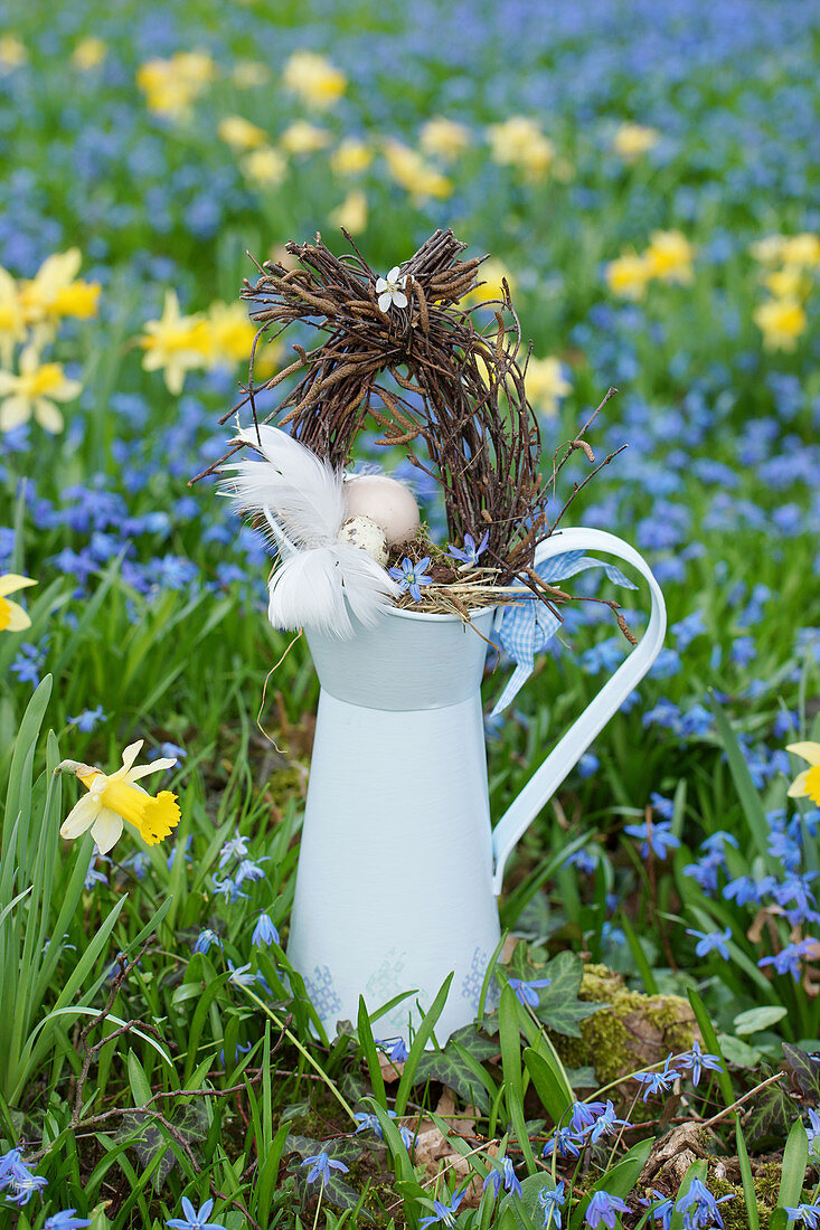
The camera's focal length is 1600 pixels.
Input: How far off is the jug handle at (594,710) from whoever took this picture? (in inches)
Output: 39.0
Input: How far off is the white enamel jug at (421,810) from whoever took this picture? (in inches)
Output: 38.3
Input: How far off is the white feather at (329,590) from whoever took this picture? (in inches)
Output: 34.6
